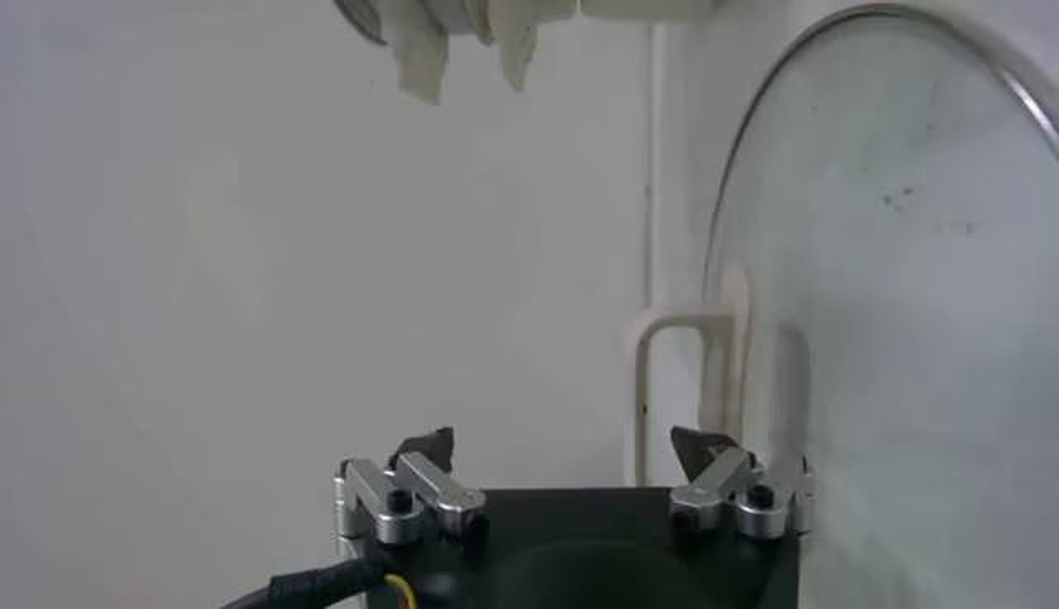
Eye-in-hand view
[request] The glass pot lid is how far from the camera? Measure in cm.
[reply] 17.3cm.
